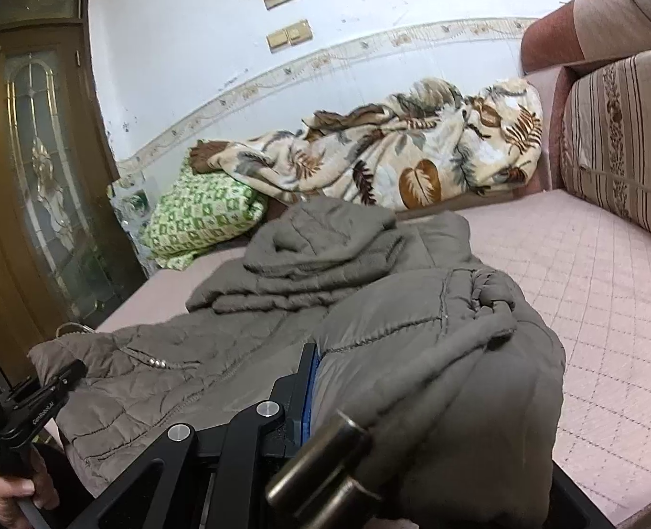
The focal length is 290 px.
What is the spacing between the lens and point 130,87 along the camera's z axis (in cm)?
106.3

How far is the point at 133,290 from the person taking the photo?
1223mm

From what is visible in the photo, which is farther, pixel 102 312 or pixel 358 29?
pixel 102 312

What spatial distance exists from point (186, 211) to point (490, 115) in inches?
38.03

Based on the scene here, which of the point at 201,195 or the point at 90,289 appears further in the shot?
the point at 90,289

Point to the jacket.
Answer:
(260, 280)

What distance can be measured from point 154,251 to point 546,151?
1285 mm

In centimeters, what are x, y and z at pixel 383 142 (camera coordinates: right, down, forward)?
(15.3, -33.0, 73.2)

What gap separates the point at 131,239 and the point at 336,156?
3.397 ft

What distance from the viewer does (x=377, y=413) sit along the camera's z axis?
57 mm

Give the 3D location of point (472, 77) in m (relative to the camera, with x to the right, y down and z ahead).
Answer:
(0.497, -0.659, 0.778)

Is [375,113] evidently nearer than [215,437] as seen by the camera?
No

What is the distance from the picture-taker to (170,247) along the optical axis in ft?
3.020

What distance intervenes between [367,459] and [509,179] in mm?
721

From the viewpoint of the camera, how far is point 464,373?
0.057 metres

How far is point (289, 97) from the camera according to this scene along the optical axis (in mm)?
969

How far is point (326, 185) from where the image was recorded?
76.4 centimetres

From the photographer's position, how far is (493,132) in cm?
64.9
